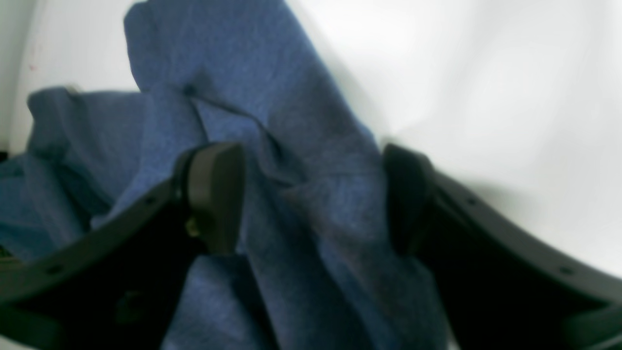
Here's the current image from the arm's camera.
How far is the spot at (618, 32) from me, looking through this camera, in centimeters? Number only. 8.9
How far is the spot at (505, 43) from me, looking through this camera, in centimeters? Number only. 10.6
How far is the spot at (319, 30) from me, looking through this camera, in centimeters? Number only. 14.7
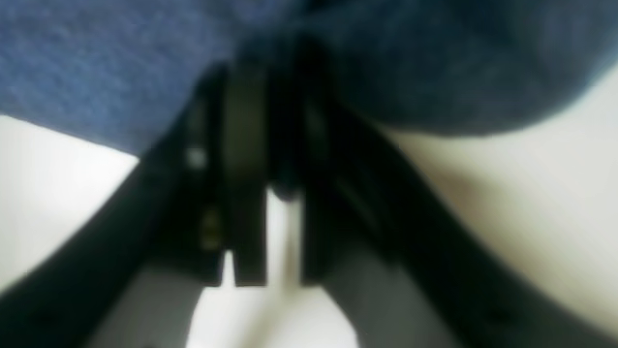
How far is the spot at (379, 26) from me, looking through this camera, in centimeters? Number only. 10.8
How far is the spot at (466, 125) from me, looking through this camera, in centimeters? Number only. 11.1
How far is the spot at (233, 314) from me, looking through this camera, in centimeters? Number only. 16.1
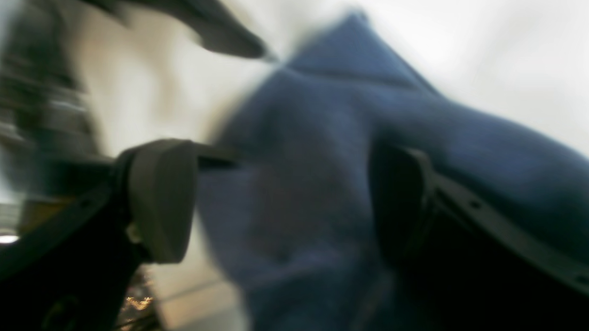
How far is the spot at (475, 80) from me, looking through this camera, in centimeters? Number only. 16.8
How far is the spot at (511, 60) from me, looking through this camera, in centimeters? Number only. 16.3
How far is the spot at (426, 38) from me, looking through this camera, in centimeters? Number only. 18.4
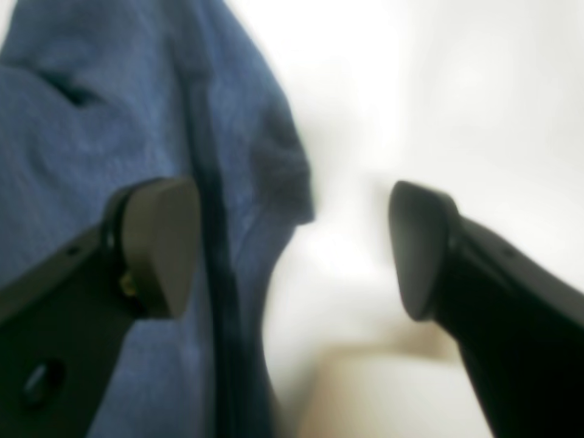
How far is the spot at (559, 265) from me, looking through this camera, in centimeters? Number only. 14.0
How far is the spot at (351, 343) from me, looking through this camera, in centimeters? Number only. 18.1
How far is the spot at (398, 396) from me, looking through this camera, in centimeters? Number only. 17.4
